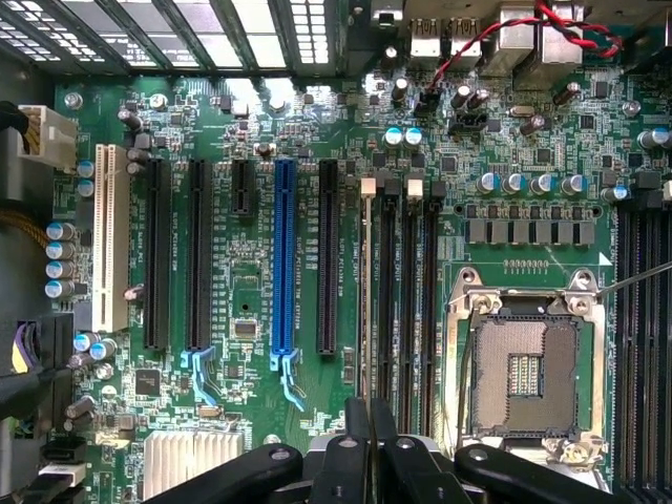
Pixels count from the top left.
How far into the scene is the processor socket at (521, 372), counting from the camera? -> About 19.8 centimetres
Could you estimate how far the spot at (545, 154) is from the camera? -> About 19.8 centimetres
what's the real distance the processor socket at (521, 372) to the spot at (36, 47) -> About 26.4 centimetres
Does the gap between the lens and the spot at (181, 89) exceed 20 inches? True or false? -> False
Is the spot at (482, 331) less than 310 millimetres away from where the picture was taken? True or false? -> True
